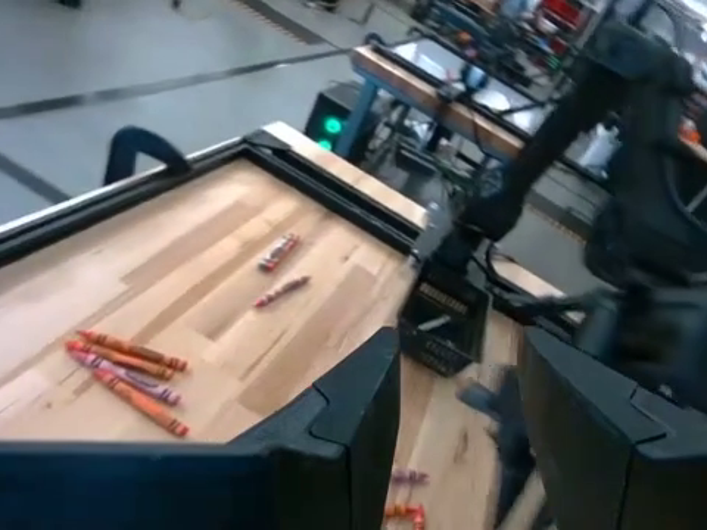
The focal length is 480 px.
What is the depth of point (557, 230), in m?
3.77
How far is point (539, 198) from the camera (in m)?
3.94
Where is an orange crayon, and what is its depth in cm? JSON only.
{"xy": [150, 368], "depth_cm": 41.1}
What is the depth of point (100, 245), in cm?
48.9
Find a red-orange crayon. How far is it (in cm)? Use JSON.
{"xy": [148, 407], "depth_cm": 38.4}
